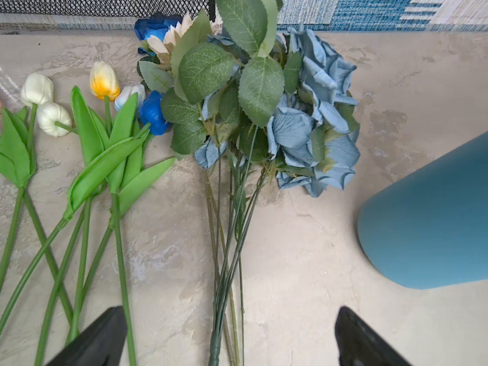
To line the hand up with the yellow tulip at <105, 86>, how far left or right, and how far up or down? Tell me briefly. -> 14.2cm left and 6.2cm up, roughly.
would 10cm of forward travel leave the gripper short of the yellow tulip at <105, 86> -> yes
my fingertips and the veined leaf at <239, 5>, less than 7.8cm apart? -> no
